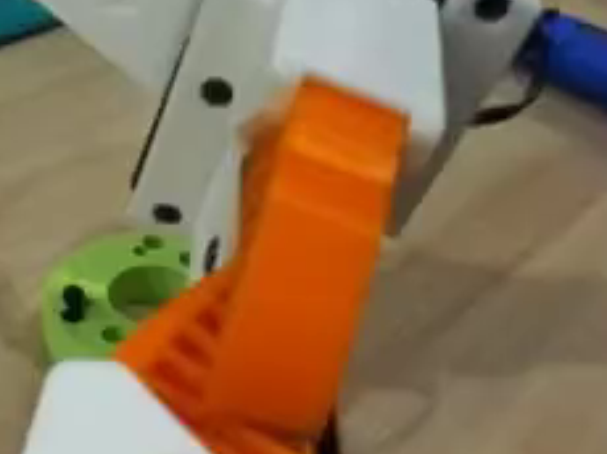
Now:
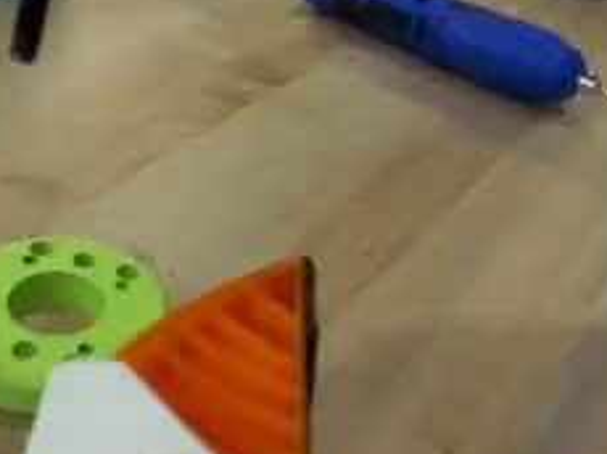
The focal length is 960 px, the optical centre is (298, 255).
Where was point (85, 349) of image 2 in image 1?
hidden
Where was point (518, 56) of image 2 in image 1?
out of view
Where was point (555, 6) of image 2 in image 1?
out of view
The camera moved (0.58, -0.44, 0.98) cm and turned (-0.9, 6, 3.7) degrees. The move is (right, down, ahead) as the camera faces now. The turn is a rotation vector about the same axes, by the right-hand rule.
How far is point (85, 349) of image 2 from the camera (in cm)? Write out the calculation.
In image 1: hidden, so can't triangulate
Depth ≈ 37.0 cm
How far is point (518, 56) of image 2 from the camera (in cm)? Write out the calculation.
In image 1: out of view, so can't triangulate
Depth ≈ 61.0 cm
